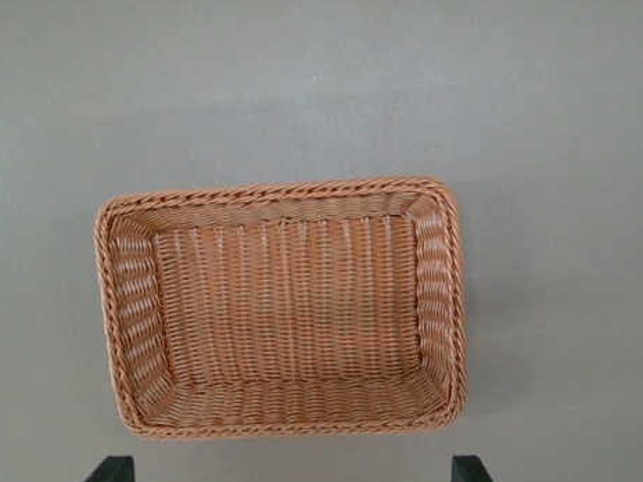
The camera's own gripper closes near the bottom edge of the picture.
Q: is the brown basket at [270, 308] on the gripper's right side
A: no
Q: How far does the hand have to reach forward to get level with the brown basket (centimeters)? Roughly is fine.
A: 40
